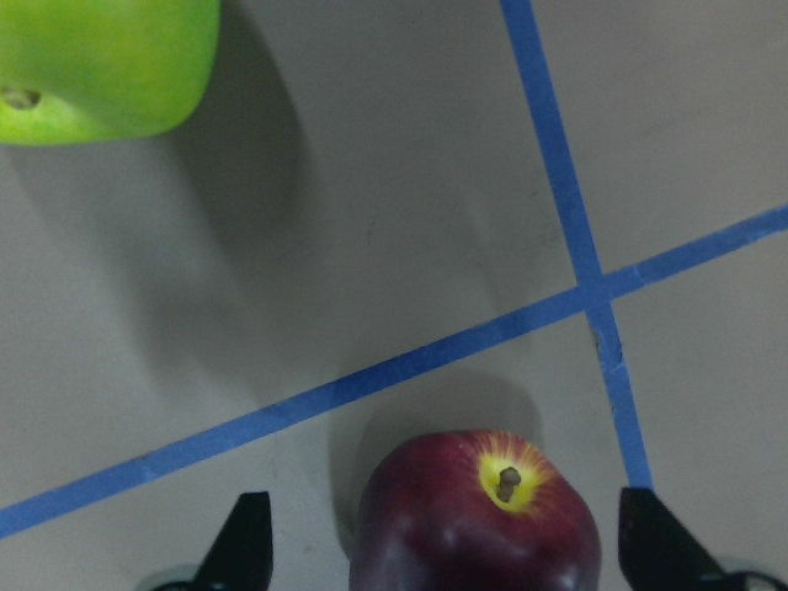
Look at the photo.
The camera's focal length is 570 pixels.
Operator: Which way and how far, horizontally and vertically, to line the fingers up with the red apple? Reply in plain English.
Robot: Aiming the tool tip at the red apple without moving forward requires 0.7 centimeters to the right and 0.3 centimeters down.
